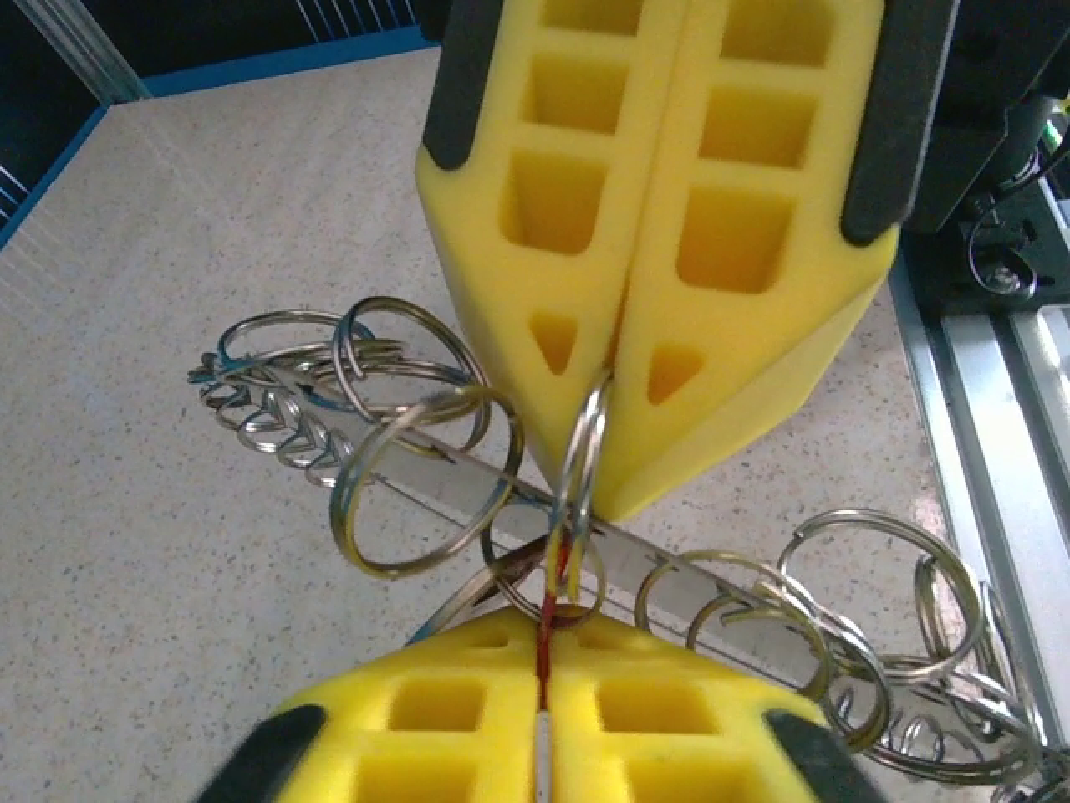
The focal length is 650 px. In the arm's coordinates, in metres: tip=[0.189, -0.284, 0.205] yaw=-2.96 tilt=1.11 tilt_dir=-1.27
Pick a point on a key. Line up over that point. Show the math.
Key: pixel (545, 644)
Going straight down, the gripper lands at: (659, 779)
Error right in the picture: about 0.004 m
Error up in the picture: about -0.005 m (measured in the arm's xy plane; from this camera angle, the point appears above the landing spot)
Picture right, in the arm's axes = (cos(yaw), sin(yaw)) = (cos(-2.96), sin(-2.96)) = (-0.984, -0.181)
Picture up, in the arm's axes = (-sin(yaw), cos(yaw)) = (0.181, -0.984)
Move = error right * picture right + error up * picture up = 0.004 * (-0.984, -0.181) + (-0.005) * (0.181, -0.984) = (-0.005, 0.004) m
New position = tip + move = (0.189, -0.284) + (-0.005, 0.004) = (0.184, -0.280) m
Distance to move = sqrt((-0.005)^2 + 0.004^2) = 0.006 m
Lined up to begin with (within 0.02 m)? 0.006 < 0.02, so yes
